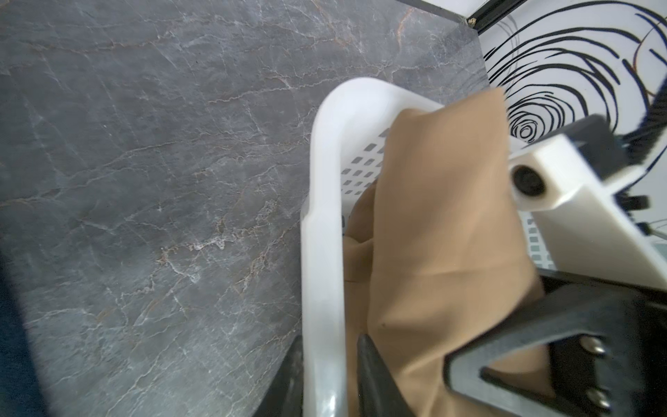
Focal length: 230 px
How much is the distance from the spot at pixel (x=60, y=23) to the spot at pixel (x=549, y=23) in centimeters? The distance is about 61.9 cm.
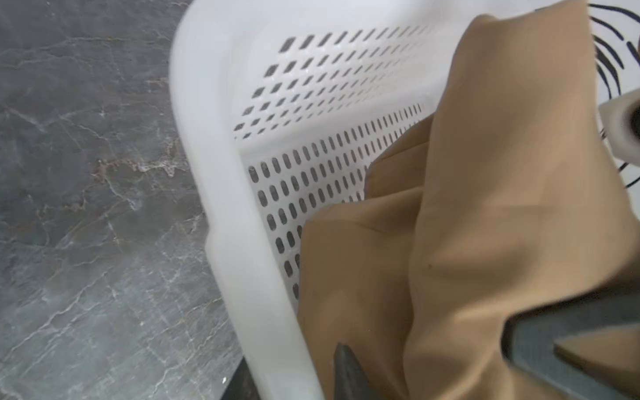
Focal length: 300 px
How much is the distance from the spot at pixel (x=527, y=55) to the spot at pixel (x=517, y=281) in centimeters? The distance is about 7.3 cm.
